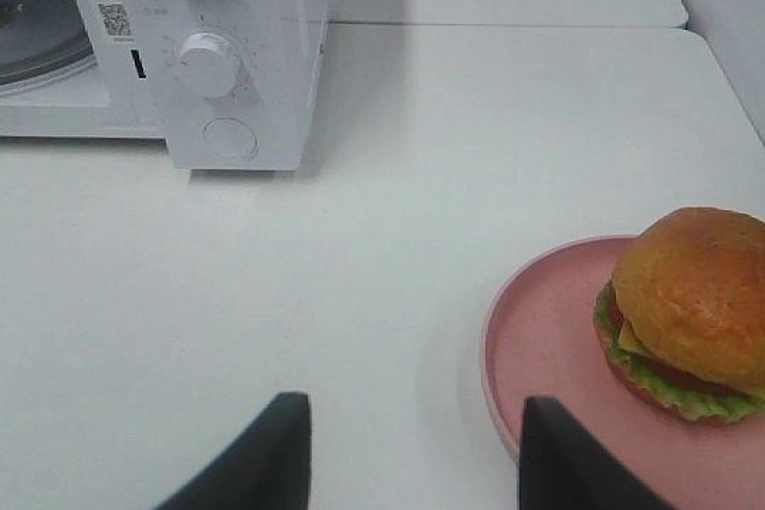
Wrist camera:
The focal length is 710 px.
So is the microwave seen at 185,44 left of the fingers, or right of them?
Left
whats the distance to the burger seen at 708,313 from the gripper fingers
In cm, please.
26.3 centimeters
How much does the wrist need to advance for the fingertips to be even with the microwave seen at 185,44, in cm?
35.7 centimeters
